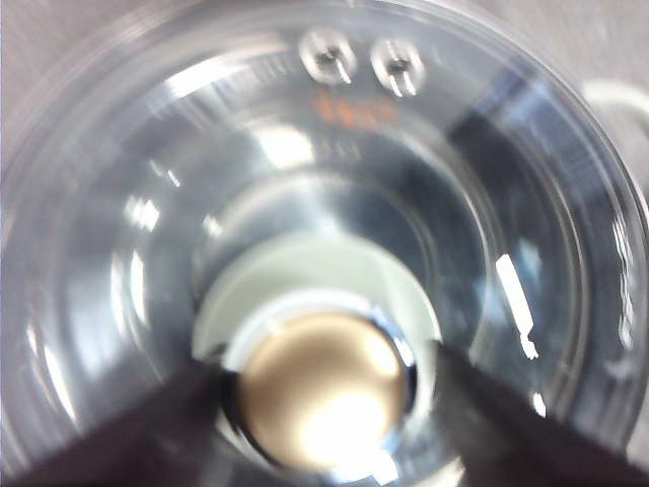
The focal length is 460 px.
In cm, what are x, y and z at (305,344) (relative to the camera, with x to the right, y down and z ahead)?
(-0.7, 2.3, 10.4)

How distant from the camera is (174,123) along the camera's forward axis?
195 millimetres

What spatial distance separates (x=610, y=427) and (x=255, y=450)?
0.459 ft

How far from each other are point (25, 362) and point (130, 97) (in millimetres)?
104

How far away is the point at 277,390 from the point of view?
10.4 cm

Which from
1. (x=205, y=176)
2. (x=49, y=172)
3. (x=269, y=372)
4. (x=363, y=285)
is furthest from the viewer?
(x=205, y=176)

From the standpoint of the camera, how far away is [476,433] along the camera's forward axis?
0.317ft

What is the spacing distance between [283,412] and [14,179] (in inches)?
4.84

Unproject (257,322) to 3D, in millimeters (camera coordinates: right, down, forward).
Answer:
(-19, 18, 107)

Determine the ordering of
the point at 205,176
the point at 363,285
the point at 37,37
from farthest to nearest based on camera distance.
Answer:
the point at 37,37, the point at 205,176, the point at 363,285

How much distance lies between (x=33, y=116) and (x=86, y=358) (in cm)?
9.8

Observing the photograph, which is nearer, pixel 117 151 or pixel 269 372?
pixel 269 372

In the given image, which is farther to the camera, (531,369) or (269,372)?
(531,369)

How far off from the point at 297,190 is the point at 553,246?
0.444 feet

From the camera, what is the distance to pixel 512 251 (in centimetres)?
22.9

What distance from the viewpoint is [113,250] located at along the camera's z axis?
20.4cm

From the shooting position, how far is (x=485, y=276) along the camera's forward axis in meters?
0.250

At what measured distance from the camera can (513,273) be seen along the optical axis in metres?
0.231

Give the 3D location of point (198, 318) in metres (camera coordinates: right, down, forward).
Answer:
(-0.076, 0.041, 0.252)

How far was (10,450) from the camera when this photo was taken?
0.528 ft

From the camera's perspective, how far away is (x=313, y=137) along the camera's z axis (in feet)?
0.785

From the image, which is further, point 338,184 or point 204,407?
point 338,184

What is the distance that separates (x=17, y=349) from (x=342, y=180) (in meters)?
0.168
